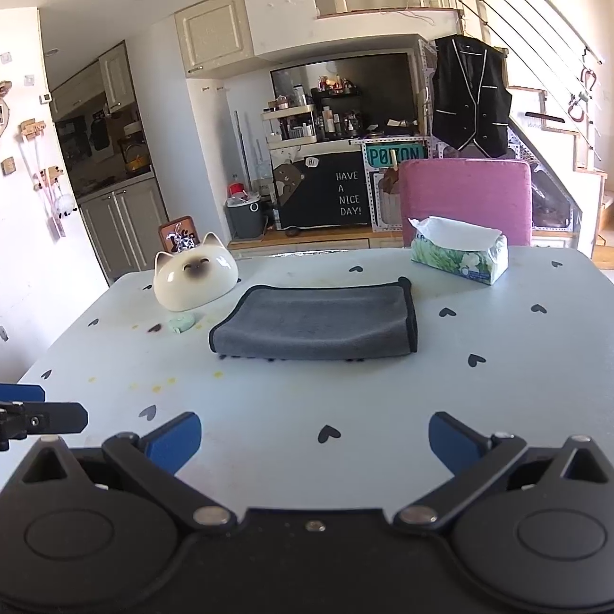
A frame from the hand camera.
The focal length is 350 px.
Q: Find the grey towel located at 366,320 in the image. Is the white cat-shaped bowl located at 193,278 to the right or left of it?
1: left
2: right
A: 1
Q: If the robot picked up the white cat-shaped bowl located at 193,278, which horizontal direction would it need to carry it to reach the tissue box located at 458,248?
1: left
2: right
A: 2
Q: Please say whether the white cat-shaped bowl located at 193,278 is narrow enough for gripper fingers that open to 0.26m.
1: No
2: Yes
A: 2
